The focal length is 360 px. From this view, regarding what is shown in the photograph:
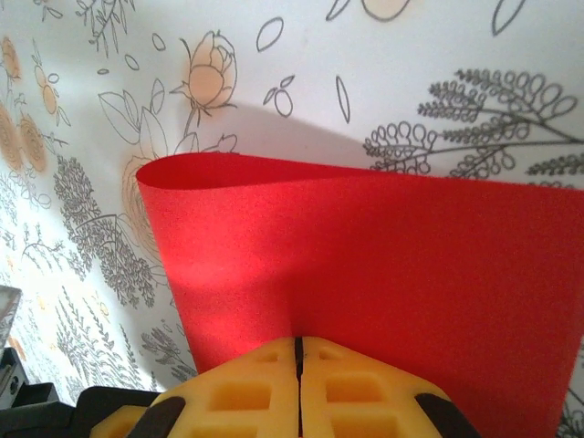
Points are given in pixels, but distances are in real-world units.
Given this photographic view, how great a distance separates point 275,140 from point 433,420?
6.1cm

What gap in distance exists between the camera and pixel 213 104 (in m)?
0.09

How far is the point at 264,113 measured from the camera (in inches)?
3.14

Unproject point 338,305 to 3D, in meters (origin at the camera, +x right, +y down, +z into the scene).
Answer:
(0.010, 0.020, 0.083)

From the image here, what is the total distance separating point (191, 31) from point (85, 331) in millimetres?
201

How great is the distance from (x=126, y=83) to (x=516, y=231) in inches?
4.42

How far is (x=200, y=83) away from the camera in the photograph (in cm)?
9.0

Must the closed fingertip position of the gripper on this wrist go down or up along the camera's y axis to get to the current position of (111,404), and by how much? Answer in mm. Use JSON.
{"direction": "down", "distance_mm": 25}

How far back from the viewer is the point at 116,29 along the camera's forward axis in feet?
0.35

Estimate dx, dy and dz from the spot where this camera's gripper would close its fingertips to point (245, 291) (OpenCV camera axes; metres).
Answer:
(-0.014, -0.016, 0.002)

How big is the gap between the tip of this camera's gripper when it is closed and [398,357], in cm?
2.6

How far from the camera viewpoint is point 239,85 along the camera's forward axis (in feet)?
0.27

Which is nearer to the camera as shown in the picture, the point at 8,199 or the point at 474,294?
the point at 474,294

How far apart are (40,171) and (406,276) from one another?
193 mm

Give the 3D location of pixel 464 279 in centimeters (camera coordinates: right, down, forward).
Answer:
(3.1, 1.1, 6.5)

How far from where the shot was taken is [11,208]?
240 mm

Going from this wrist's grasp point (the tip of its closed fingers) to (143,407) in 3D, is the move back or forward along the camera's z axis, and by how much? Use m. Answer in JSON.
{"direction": "forward", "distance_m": 0.025}

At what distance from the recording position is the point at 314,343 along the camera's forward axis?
84 millimetres

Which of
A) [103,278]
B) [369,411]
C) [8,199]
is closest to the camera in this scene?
[369,411]

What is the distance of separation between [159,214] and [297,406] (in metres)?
0.07

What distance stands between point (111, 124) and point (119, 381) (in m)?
0.15

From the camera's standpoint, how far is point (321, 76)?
0.07m

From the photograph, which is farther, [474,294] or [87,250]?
[87,250]

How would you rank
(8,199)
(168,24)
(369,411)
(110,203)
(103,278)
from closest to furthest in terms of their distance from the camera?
(369,411) < (168,24) < (110,203) < (103,278) < (8,199)

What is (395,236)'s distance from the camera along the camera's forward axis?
2.75 inches

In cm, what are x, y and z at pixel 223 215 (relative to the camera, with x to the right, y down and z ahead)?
(-1.8, -0.1, 9.1)

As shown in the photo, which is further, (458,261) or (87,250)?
(87,250)
